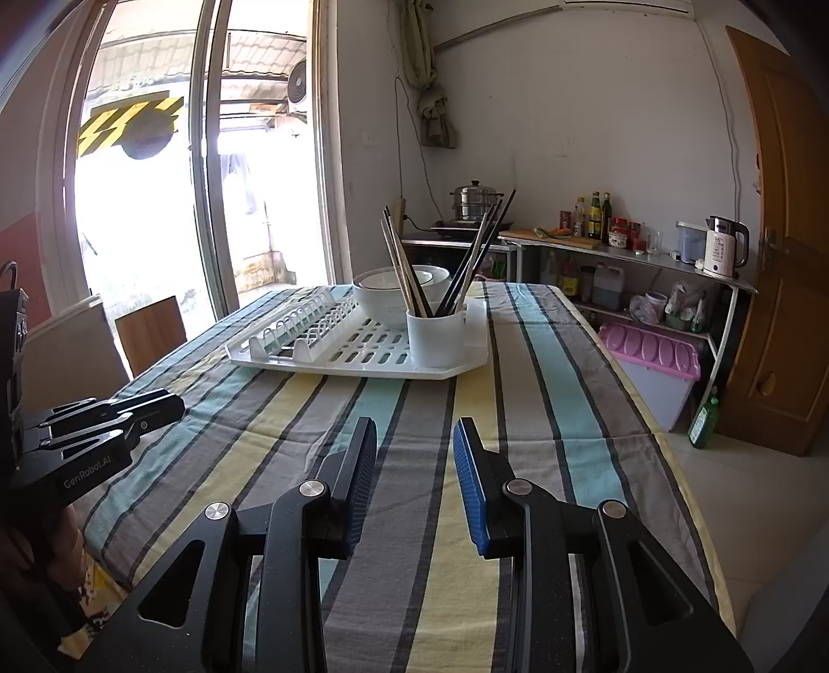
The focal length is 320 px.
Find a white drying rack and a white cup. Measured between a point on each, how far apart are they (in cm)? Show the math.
White drying rack: pixel (300, 325), depth ~ 52.5 cm
White cup: pixel (436, 339), depth ~ 35.9 cm
Offset across the image ~ 21.9 cm
Depth offset = 52.5 - 35.9 = 16.6 cm
Distance = sqrt(offset across the image**2 + depth offset**2) = sqrt(21.9**2 + 16.6**2) = 27.5 cm
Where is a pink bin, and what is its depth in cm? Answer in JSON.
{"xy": [663, 367], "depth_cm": 99.8}
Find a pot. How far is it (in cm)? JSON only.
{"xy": [473, 199], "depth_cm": 150.1}
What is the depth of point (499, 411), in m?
0.309
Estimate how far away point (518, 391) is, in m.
0.338
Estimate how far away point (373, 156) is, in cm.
147.2
